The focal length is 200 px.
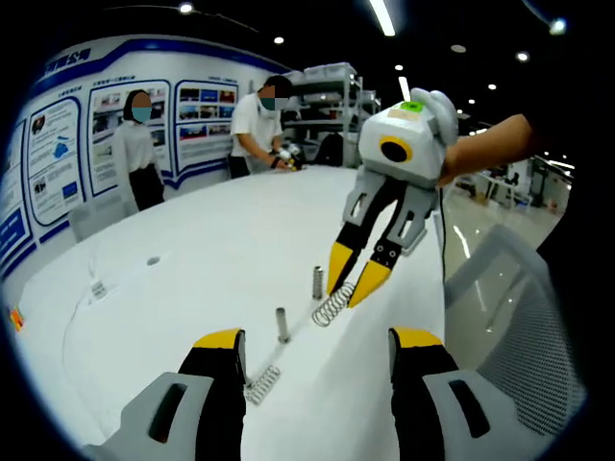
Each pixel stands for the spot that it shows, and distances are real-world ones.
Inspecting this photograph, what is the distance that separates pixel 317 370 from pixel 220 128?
2685mm

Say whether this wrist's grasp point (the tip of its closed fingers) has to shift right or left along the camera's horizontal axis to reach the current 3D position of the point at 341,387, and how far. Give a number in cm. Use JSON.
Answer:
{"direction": "right", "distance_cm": 2.9}

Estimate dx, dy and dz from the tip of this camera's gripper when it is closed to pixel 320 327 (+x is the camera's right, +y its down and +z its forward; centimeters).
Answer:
(0.7, 7.0, 14.6)

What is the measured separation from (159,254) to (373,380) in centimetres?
52.8

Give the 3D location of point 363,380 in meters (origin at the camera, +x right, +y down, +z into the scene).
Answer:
(0.058, 0.168, 0.186)

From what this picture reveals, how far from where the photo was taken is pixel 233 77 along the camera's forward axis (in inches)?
75.26

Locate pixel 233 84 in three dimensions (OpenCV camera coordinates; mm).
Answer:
(-1037, -1987, 1975)

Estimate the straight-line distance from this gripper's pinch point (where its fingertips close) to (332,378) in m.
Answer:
0.131

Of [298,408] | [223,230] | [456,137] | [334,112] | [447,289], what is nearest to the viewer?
[456,137]

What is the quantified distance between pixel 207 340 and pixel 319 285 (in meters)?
0.229

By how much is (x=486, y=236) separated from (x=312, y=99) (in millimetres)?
3691

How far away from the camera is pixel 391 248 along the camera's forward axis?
16.4 cm

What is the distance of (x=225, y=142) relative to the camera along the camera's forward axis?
7.387 ft

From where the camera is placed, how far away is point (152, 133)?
1.364 metres

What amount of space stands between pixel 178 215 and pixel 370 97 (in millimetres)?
3150

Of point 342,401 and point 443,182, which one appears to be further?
point 443,182

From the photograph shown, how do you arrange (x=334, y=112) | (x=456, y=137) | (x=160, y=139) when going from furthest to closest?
(x=334, y=112), (x=160, y=139), (x=456, y=137)

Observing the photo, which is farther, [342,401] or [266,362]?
[266,362]

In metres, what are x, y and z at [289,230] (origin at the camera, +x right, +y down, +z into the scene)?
(-0.063, -0.014, 0.545)

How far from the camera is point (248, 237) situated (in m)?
0.501

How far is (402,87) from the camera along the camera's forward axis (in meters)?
3.375

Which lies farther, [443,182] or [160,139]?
[160,139]

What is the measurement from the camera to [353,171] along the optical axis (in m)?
1.524

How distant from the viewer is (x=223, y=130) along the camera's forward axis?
84.86 inches

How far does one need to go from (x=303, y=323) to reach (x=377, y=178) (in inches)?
8.38

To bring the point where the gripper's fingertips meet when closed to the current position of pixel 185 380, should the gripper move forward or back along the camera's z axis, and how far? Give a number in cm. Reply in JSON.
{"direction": "back", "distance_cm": 6.4}

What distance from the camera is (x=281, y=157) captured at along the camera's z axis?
1.351m
